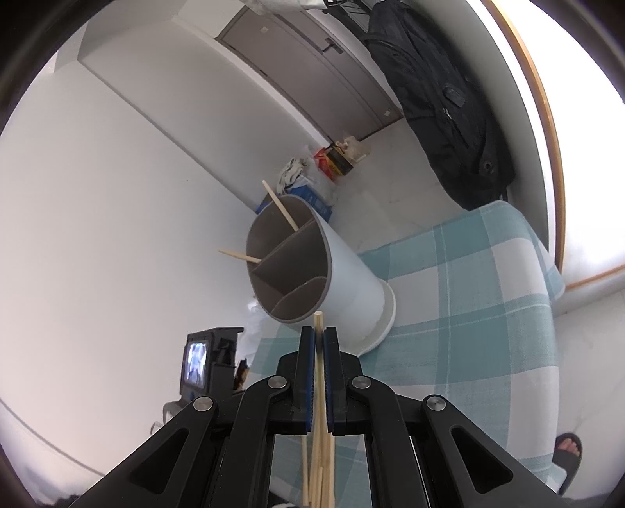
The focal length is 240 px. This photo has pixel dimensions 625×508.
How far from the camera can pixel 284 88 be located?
1.959 metres

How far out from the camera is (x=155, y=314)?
2.899 feet

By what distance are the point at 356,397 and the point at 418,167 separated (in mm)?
1432

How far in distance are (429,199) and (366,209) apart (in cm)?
40.6

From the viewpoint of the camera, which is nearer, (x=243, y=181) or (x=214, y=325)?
(x=214, y=325)

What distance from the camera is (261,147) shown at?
5.569 feet

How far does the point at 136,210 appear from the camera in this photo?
2.940 ft

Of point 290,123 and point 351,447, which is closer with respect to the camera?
point 351,447

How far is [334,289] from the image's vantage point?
213mm

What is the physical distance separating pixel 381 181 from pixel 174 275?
130.7cm

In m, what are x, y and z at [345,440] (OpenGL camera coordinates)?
(0.026, -0.180, -0.209)

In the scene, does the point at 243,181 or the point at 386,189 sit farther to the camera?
the point at 243,181

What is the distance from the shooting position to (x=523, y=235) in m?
0.201

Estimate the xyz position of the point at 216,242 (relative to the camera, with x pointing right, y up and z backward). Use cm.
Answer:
(-56.1, 15.2, -121.5)

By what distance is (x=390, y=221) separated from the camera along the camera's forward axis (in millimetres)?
1114

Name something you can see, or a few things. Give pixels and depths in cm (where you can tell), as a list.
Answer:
- chopstick (318, 319)
- black jacket (441, 98): 26.5 cm

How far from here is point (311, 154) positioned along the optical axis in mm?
2115

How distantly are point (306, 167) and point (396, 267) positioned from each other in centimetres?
140.0
